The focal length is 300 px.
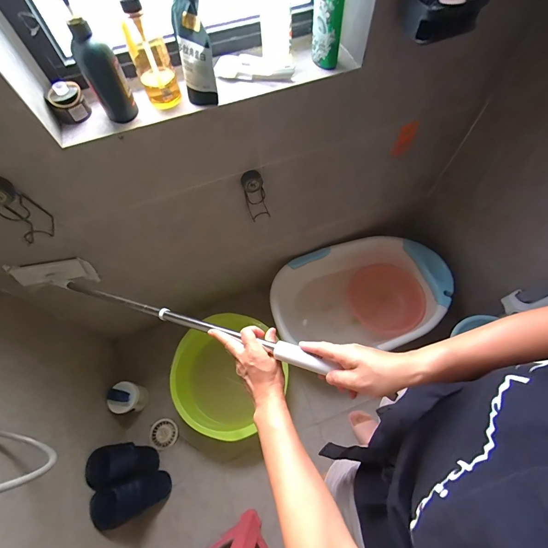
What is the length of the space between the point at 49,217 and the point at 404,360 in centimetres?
80.0

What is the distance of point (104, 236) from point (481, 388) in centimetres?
93.6

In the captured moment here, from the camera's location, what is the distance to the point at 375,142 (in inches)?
39.92

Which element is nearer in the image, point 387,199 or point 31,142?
point 31,142

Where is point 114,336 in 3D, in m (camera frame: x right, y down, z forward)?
(-0.685, 0.268, 1.270)

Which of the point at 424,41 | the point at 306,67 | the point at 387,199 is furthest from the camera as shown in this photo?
the point at 387,199

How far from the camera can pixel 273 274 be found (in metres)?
1.32

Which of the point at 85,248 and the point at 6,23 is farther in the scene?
the point at 85,248

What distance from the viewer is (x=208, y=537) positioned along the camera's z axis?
1.04 m

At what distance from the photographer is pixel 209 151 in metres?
0.74

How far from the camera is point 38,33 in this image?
531 mm

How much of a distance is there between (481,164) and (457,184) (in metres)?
0.10

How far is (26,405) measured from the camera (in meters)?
0.81

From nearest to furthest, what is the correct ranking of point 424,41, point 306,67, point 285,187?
point 424,41 < point 306,67 < point 285,187

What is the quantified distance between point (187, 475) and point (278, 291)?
2.618ft

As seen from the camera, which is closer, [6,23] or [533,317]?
[533,317]

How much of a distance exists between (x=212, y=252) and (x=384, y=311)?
0.78m

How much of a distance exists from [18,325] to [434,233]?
1549mm

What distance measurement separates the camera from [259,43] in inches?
25.55

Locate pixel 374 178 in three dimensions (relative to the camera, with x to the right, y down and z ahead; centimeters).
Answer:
(39.1, -36.9, 114.9)

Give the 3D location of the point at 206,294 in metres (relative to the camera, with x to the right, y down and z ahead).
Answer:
(-0.291, 0.087, 1.287)

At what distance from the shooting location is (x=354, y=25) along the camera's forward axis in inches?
24.96

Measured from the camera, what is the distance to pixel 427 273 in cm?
130.2
